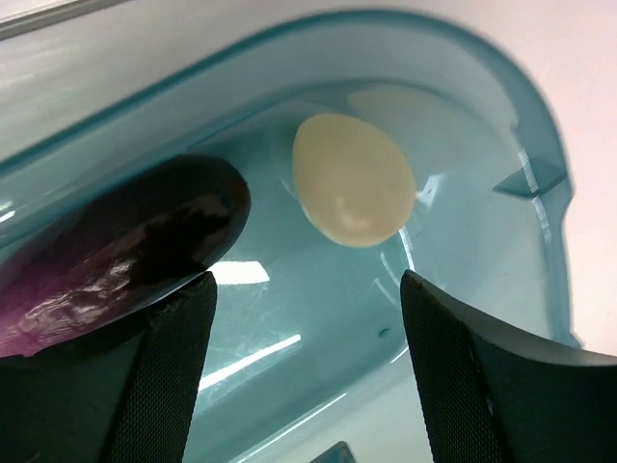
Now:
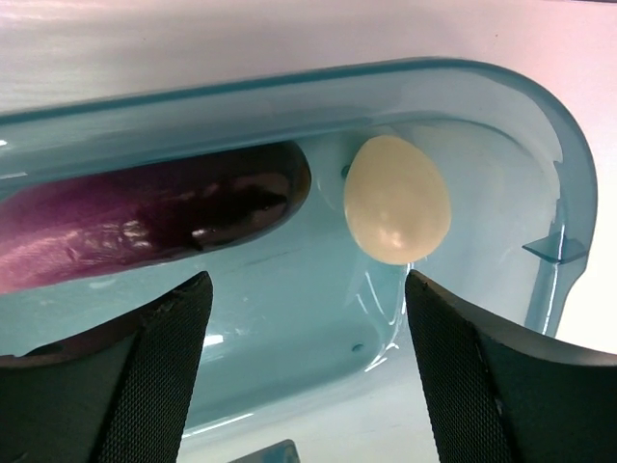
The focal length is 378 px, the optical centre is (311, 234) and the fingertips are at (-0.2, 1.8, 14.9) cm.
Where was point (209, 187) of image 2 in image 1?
[155, 221]
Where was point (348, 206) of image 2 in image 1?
[303, 202]
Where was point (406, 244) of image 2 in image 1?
[375, 223]
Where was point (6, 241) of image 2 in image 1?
out of view
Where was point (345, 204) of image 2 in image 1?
[300, 199]
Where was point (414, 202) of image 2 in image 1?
[366, 177]
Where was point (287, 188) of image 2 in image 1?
[224, 207]
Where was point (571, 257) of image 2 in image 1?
[548, 184]
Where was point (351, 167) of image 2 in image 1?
[293, 160]
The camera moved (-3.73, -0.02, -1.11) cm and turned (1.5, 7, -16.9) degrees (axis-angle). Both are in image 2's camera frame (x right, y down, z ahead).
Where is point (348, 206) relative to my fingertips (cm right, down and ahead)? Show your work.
Match in image 1: (303, 202)
Lens distortion: small
With the camera's turn undone = (303, 202) rotated by (-1.5, -7, 16.9) degrees = (265, 204)
Parallax in x = 265 - 348 = -83 px
Pixels from centre = 265 - 311 = -46 px
Depth = (focal length × move right - pixels from centre × move ahead) / parallax = (378 × (-3.73) - (-46) × (-1.11)) / (-83) = (-1409.94 - 51.06) / (-83) = -1461 / (-83) = 17.6 cm
Right of the camera = (x - centre x) × depth / focal length = (348 - 311) × 17.6 / 378 = 1.7 cm
Down from the camera = (y - centre y) × depth / focal length = (206 - 234) × 17.6 / 378 = -1.3 cm
Offset = (right, down, depth) - fingertips = (1.7, -1.3, 17.6) - (-0.2, 1.8, 14.9) = (1.9, -3.1, 2.7) cm
Between the fingers? no
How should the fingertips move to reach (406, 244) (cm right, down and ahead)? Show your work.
Match in image 1: (375, 223)
Lens distortion: small
With the camera's turn undone = (375, 223) rotated by (-1.5, -7, 16.9) degrees = (328, 245)
Parallax in x = 328 - 406 = -78 px
Pixels from centre = 328 - 311 = 17 px
Depth = (focal length × move right - pixels from centre × move ahead) / parallax = (378 × (-3.73) - 17 × (-1.11)) / (-78) = (-1409.94 - (-18.87)) / (-78) = -1391.07 / (-78) = 17.8 cm
Right of the camera = (x - centre x) × depth / focal length = (406 - 311) × 17.8 / 378 = 4.5 cm
Down from the camera = (y - centre y) × depth / focal length = (244 - 234) × 17.8 / 378 = 0.5 cm
Offset = (right, down, depth) - fingertips = (4.5, 0.5, 17.8) - (-0.2, 1.8, 14.9) = (4.7, -1.3, 2.9) cm
Between the fingers? no
